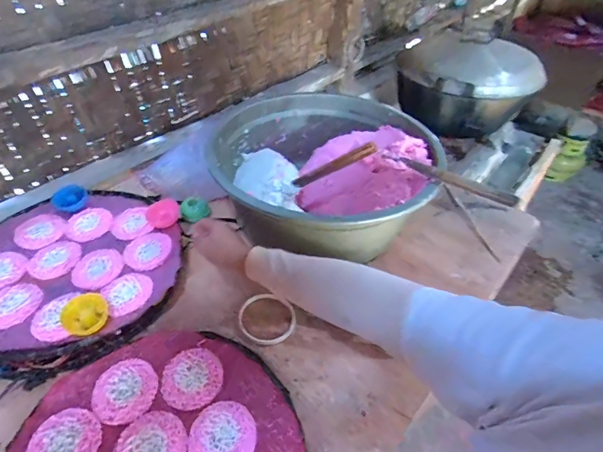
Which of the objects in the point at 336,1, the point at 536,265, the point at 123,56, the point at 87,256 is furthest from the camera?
the point at 536,265

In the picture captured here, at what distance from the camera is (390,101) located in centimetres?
170.9

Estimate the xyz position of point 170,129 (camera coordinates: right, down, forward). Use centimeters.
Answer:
(-39.0, -28.5, 102.8)

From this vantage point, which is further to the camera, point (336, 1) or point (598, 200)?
point (598, 200)

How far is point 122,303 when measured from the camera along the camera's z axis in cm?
51.6

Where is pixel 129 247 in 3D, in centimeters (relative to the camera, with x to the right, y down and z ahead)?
(-30.6, 3.9, 61.3)

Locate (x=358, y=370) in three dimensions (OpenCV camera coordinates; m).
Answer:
(0.081, 0.209, 0.519)

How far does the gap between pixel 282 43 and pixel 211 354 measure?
3.498 feet

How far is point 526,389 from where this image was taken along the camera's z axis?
0.729ft

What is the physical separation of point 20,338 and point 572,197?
2662 mm

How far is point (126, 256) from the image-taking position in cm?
60.0

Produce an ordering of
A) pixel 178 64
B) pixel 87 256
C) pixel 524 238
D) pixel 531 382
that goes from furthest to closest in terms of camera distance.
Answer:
pixel 178 64, pixel 524 238, pixel 87 256, pixel 531 382

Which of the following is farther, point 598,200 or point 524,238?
point 598,200

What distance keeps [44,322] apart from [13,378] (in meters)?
0.084

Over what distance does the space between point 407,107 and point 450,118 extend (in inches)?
5.94

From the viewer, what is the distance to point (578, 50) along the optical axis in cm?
197.4

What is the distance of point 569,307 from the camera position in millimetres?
1780

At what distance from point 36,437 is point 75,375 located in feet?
0.252

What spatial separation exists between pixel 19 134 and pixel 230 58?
1.904 feet

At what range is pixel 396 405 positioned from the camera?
19.07 inches

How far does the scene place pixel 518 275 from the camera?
5.931 feet

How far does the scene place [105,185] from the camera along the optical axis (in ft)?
2.604
